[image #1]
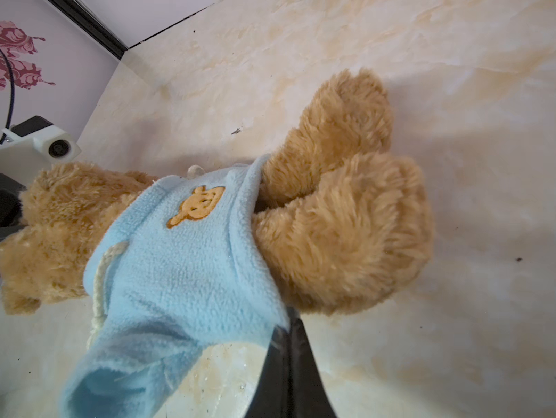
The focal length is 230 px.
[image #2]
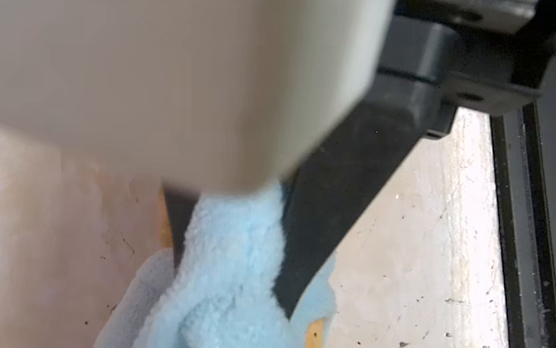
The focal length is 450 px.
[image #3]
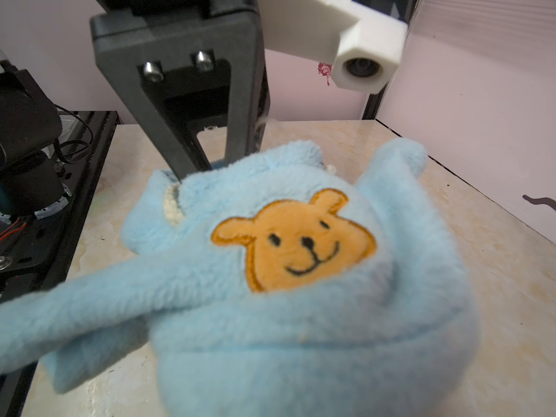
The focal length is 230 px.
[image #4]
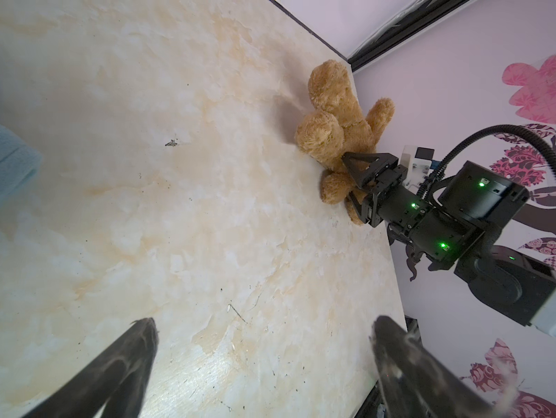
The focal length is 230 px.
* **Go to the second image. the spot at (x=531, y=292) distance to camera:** 10.5 inches.
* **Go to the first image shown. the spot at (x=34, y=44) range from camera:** 21.9 inches.
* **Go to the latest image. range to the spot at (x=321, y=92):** 14.5 inches.
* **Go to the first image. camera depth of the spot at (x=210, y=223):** 5.0 inches.
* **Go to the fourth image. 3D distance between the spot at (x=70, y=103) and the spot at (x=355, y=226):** 19.6 inches.
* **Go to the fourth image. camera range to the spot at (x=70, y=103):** 7.1 inches.
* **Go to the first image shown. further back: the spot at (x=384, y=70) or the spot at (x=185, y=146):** The spot at (x=185, y=146).
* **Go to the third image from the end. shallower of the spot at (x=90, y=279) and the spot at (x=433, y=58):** The spot at (x=433, y=58).
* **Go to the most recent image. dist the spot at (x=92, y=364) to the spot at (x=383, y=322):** 3.9 inches.
